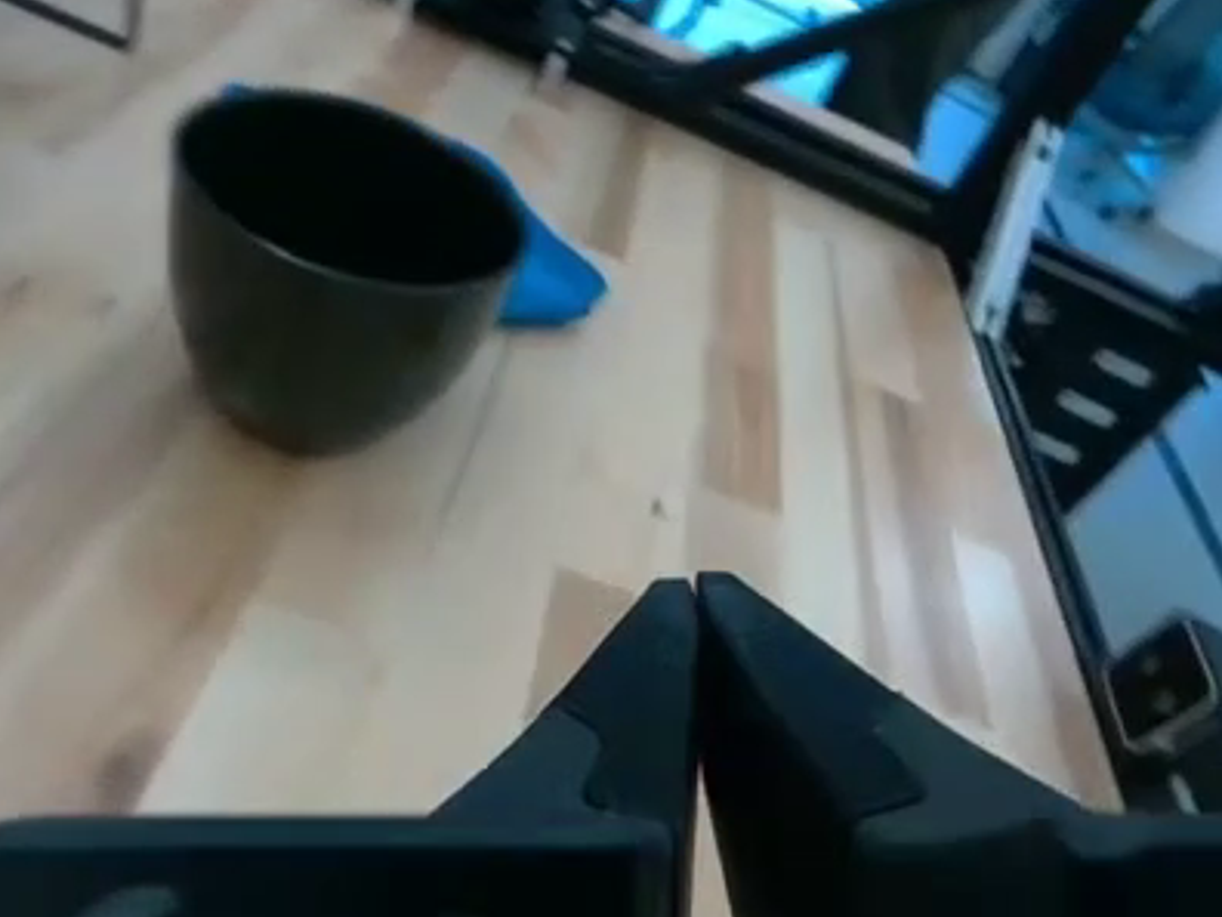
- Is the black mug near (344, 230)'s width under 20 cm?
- Yes.
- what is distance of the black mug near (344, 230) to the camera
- 35.9 cm.
